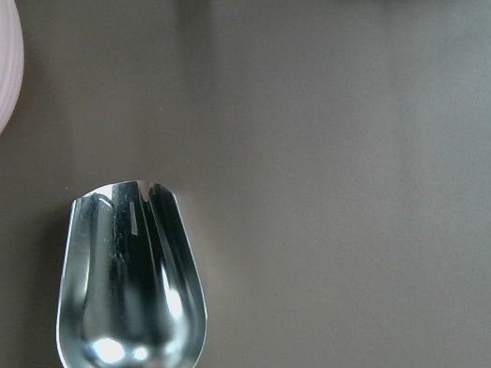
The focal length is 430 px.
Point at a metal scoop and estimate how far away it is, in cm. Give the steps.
Location: (130, 299)
Opposite edges: (57, 311), (206, 318)
Size in the image = sqrt((206 - 57)^2 + (318 - 311)^2) = 149 px
True size ≈ 9.9 cm
Depth = focal length * true size / size in the image = 430 * 9.9 / 149 = 28.6 cm
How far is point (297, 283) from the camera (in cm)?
32.5
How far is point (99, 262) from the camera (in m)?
0.30
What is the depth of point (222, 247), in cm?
32.3
